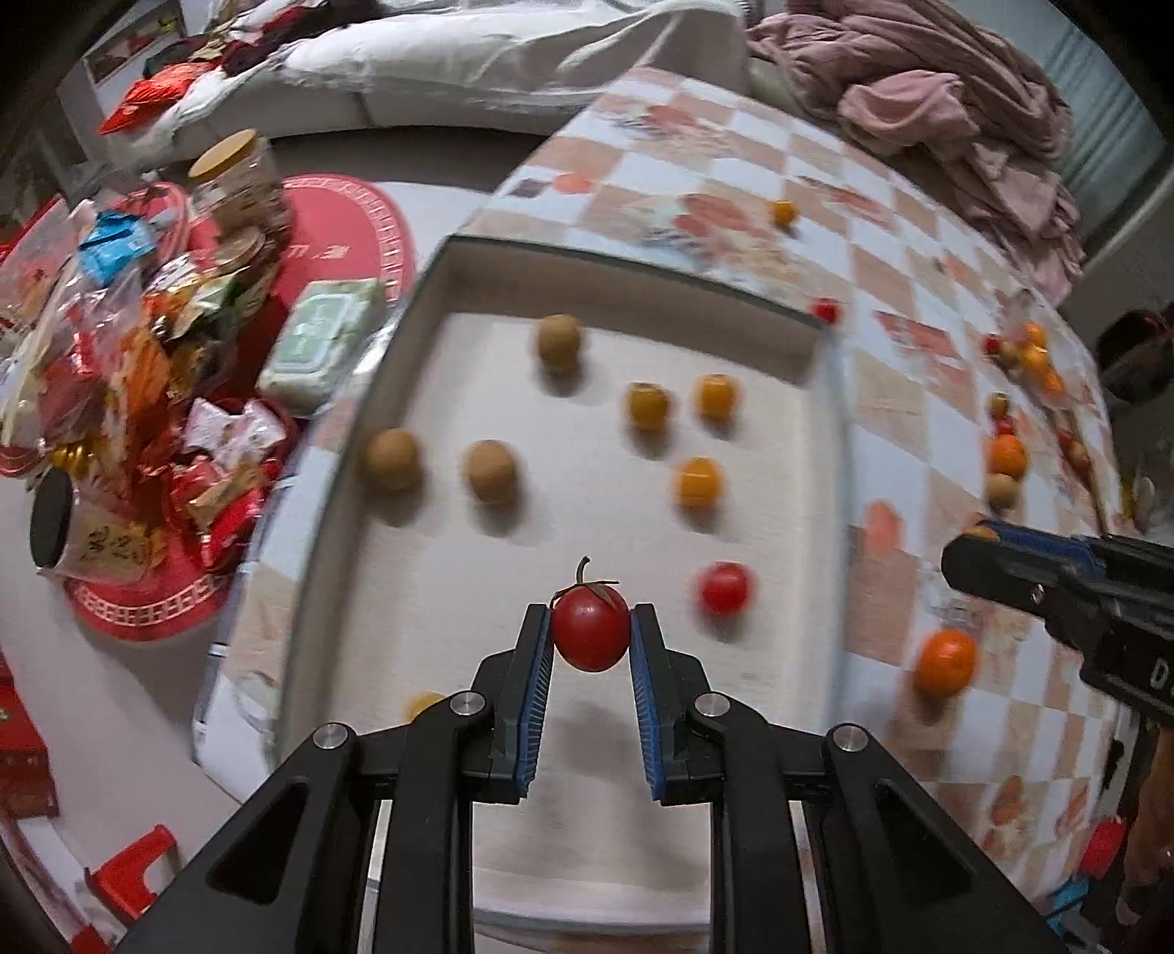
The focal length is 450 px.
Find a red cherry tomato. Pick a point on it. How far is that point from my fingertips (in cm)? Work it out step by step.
Where the fingertips would meet: pixel (590, 619), depth ≈ 13.1 cm
Red cherry tomato: pixel (723, 588), depth ≈ 16.9 cm
Forward = object depth − fingertip depth = 16.9 − 13.1 = 3.8 cm
Right of the fingertips ≈ 5.2 cm
Down from the fingertips ≈ -0.1 cm
Total distance = √(forward² + right² + down²) = √(3.8² + 5.2² + (-0.1)²) = 6.4 cm
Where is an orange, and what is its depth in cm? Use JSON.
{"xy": [947, 660], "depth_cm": 16.8}
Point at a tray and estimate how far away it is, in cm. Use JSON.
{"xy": [422, 584], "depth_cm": 17.3}
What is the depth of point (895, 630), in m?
0.195
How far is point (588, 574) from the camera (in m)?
0.182
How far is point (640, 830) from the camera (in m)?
0.151
